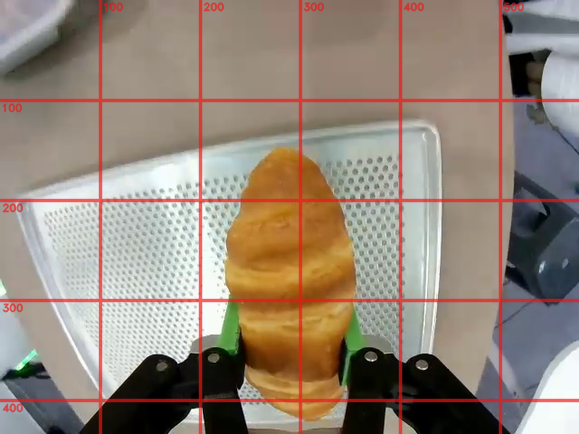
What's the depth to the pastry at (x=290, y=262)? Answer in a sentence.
The z-distance from the camera to the pastry at (x=290, y=262) is 10.7 cm.
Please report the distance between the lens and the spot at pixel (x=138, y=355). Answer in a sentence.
The distance between the lens and the spot at pixel (x=138, y=355) is 32.5 cm.
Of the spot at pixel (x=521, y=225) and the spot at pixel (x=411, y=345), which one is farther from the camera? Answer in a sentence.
Ranking the spot at pixel (x=411, y=345) and the spot at pixel (x=521, y=225) by depth, the farther comes out as the spot at pixel (x=521, y=225).
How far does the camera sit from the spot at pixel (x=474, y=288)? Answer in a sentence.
The photo places the spot at pixel (x=474, y=288) at a depth of 28.7 cm.
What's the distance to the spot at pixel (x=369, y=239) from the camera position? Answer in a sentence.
In this image, the depth of the spot at pixel (x=369, y=239) is roughly 27.1 cm.
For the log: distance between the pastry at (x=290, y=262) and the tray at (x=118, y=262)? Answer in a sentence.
Measured in 3D, the distance from the pastry at (x=290, y=262) to the tray at (x=118, y=262) is 24.5 cm.
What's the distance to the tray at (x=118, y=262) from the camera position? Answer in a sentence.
The camera sees the tray at (x=118, y=262) at a depth of 28.6 cm.
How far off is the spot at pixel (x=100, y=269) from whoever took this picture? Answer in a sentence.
The range from the camera to the spot at pixel (x=100, y=269) is 29.0 cm.
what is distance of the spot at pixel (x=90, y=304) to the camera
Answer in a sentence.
The distance from the camera to the spot at pixel (x=90, y=304) is 30.5 cm.
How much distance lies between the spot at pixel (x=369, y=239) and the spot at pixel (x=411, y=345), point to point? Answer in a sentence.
The distance separating the spot at pixel (x=369, y=239) and the spot at pixel (x=411, y=345) is roughly 13.3 cm.
